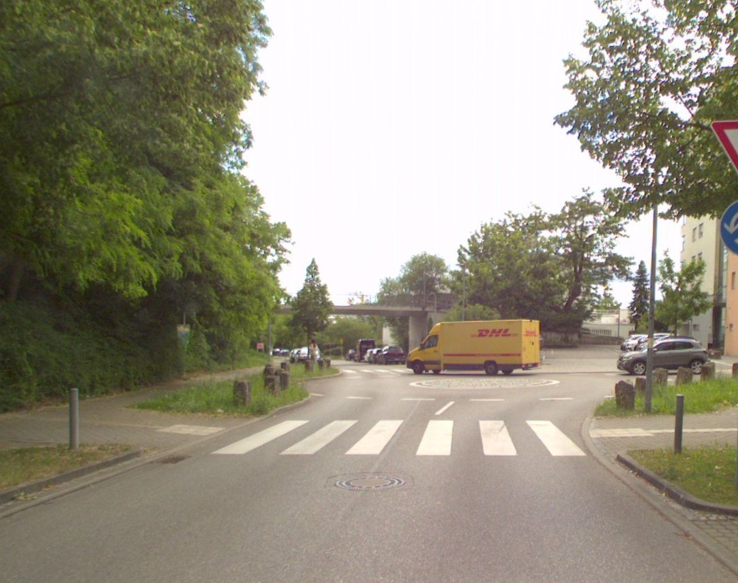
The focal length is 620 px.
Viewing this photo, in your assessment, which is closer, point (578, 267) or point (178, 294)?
point (178, 294)

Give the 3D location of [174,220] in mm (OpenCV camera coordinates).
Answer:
(-4403, -1577, 15719)

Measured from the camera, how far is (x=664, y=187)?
7.39 meters

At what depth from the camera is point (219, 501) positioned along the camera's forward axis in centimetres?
633

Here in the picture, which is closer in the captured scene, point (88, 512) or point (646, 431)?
point (88, 512)

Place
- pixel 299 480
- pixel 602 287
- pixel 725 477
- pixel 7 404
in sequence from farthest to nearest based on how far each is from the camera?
pixel 602 287 > pixel 7 404 > pixel 299 480 > pixel 725 477

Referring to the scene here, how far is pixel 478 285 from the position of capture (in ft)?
134

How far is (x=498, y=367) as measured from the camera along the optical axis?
29463mm

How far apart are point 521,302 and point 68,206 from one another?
3286cm

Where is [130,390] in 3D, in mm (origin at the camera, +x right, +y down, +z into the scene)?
(-6292, 2724, 17907)

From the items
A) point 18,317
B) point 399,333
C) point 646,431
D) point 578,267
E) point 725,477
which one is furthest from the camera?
point 399,333

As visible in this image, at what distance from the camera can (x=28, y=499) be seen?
21.4 feet

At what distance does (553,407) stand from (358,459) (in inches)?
301

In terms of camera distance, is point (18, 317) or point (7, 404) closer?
point (7, 404)

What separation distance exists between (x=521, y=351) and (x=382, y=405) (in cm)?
1446

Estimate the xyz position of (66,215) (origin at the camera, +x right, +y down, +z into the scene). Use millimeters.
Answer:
(-3767, -921, 8797)

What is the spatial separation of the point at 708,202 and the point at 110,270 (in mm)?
8062

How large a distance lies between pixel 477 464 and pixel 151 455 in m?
4.46

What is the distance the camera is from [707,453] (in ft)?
23.3

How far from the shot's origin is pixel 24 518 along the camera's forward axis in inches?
233

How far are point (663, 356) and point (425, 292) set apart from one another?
36110mm

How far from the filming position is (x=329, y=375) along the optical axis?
1125 inches

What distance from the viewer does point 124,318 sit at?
20518 millimetres
